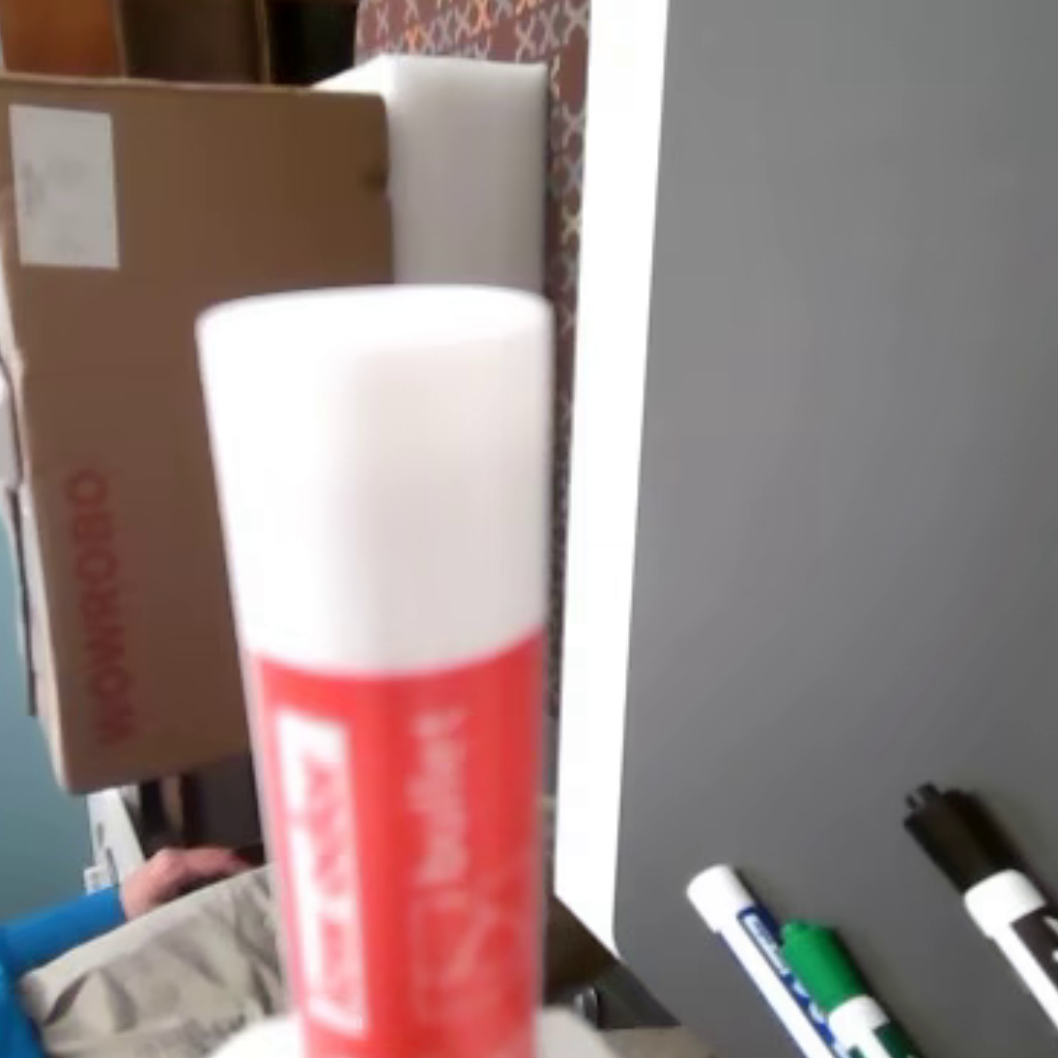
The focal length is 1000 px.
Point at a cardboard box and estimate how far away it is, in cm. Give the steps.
Location: (137, 204)
Endpoints: (167, 84), (203, 761)
Apparent span = √((203 − 167)² + (761 − 84)²) = 678 px
Physical span ≈ 45.5 cm
Distance = focal length × physical span ÷ apparent span = 1000 × 45.5 ÷ 678 = 67.1 cm
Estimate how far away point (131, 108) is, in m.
0.602
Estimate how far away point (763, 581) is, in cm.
36.1
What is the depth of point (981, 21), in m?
0.254
